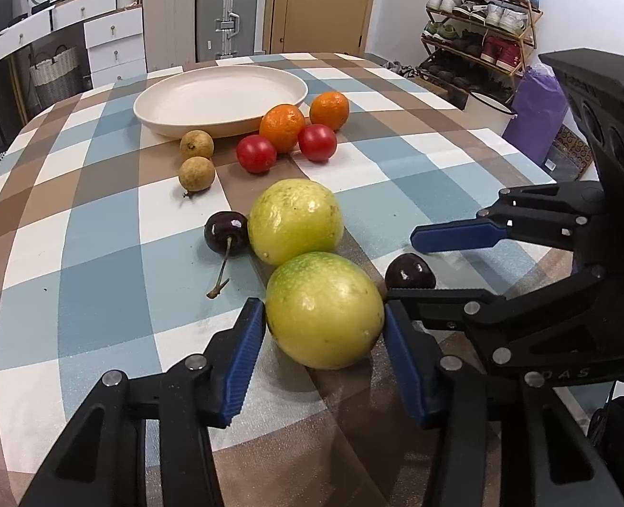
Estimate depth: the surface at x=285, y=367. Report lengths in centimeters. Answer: 14.7 centimeters
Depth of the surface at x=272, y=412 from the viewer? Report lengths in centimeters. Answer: 13.0 centimeters
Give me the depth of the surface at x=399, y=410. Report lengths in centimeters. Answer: 13.4 centimeters
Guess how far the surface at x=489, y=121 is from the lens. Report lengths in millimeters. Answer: 1190 millimeters
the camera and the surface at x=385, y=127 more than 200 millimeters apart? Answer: Yes
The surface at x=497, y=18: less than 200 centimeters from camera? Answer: Yes
